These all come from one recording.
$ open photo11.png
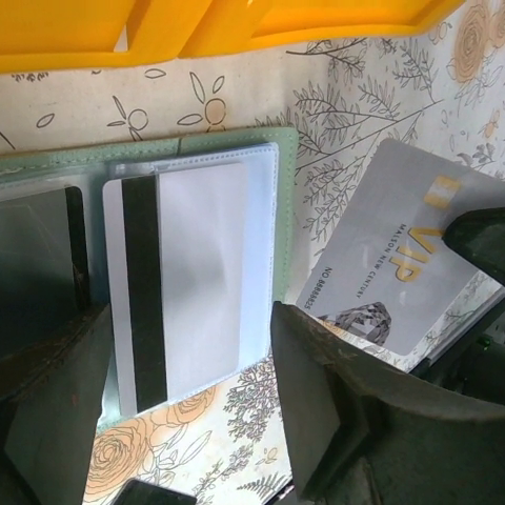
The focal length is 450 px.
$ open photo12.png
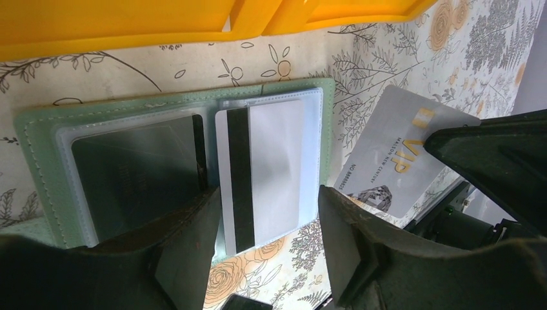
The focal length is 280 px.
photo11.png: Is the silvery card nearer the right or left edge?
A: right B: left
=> A
